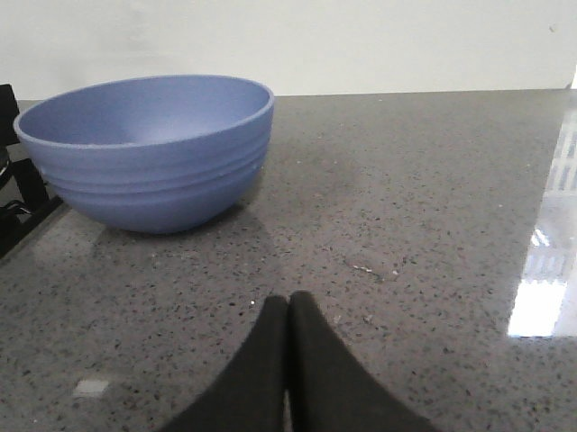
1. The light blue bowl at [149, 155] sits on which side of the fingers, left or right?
left
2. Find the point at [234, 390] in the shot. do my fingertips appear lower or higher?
higher
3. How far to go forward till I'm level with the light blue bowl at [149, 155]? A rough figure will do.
4 inches
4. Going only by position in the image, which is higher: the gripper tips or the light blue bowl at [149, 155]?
the light blue bowl at [149, 155]
